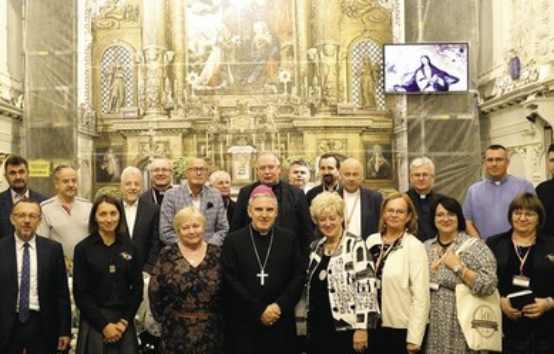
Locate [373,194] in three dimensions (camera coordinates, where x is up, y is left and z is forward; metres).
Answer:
(-0.14, -0.78, 5.05)

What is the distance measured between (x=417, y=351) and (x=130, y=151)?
22.3ft

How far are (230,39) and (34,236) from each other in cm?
658

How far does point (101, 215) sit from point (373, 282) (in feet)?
5.37

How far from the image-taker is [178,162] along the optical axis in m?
9.40

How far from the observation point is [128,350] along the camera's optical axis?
12.0ft

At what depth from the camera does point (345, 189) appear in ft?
16.5

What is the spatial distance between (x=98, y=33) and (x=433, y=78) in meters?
5.19

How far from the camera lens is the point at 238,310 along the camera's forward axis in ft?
11.9

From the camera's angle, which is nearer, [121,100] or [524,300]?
[524,300]

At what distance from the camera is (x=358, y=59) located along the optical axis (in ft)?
31.7

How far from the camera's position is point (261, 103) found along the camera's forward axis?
9.54 m

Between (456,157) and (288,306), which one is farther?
(456,157)

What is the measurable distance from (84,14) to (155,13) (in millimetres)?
1118

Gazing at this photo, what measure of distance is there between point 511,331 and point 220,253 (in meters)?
1.71

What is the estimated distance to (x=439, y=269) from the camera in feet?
11.7

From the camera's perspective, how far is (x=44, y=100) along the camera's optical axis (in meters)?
9.39

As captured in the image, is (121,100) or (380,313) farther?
(121,100)

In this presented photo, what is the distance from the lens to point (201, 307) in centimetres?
363

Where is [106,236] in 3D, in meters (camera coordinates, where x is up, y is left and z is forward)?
(-0.36, 1.03, 3.65)

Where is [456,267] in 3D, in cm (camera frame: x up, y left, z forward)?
(-51, -99, 347)
